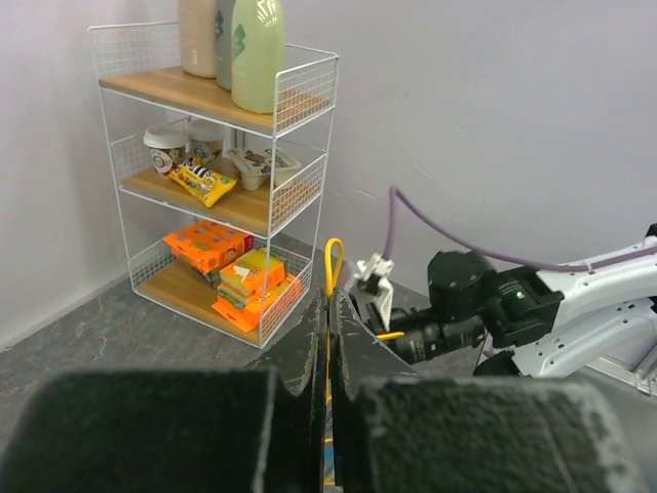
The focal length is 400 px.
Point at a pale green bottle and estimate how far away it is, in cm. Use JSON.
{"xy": [259, 21], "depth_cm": 49.0}
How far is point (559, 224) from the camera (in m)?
0.758
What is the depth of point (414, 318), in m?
0.450
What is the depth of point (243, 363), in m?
0.083
